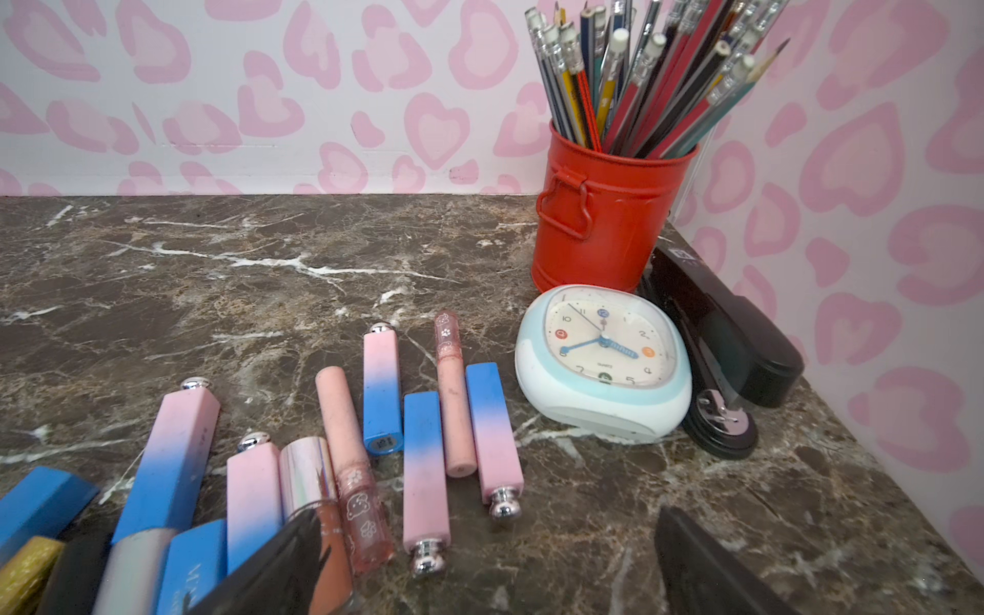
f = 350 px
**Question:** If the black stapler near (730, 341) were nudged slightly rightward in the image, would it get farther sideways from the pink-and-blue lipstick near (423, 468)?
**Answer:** Yes.

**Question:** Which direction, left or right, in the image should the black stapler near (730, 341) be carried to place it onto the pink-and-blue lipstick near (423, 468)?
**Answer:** Left.

